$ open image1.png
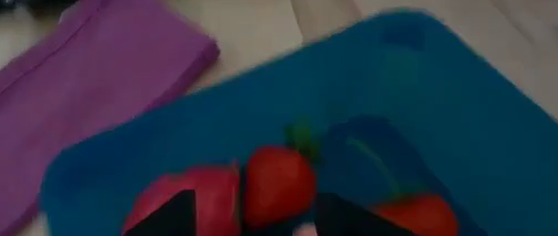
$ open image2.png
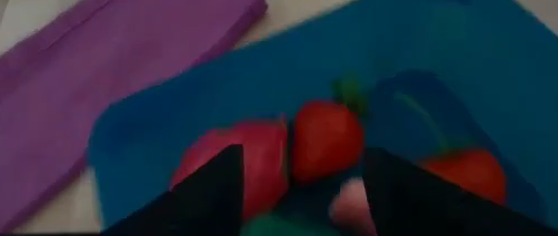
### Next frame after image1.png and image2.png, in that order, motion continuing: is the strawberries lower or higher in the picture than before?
Higher.

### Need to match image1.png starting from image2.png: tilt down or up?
Up.

